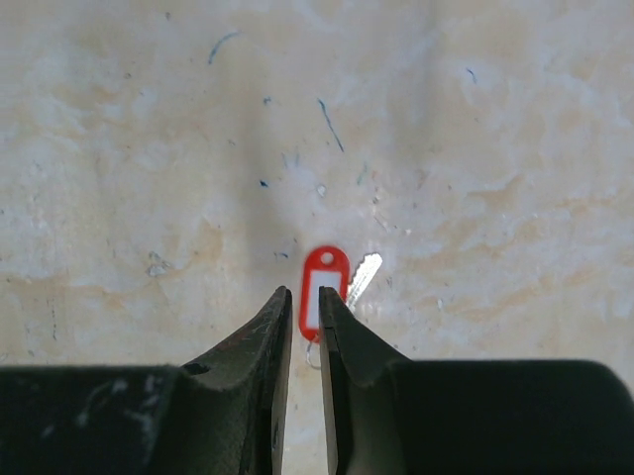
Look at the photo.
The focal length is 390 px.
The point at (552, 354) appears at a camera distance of 21.2 centimeters.
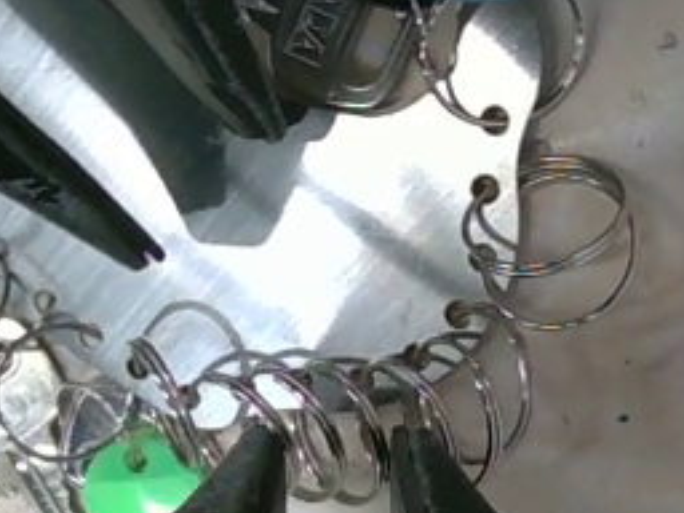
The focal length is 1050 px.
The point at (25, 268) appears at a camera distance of 17.6 centimeters.
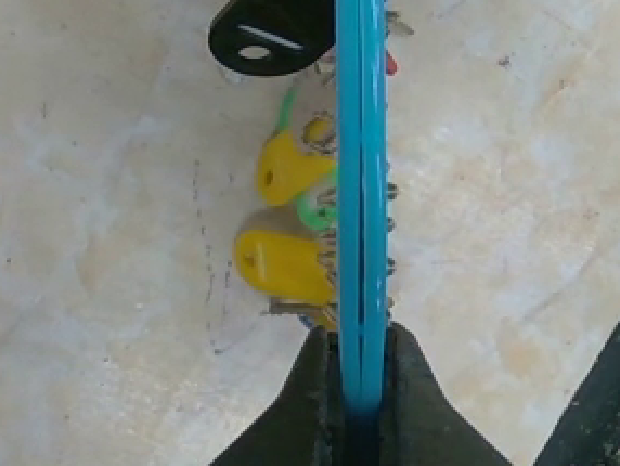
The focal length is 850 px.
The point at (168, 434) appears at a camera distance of 30.5 centimeters.
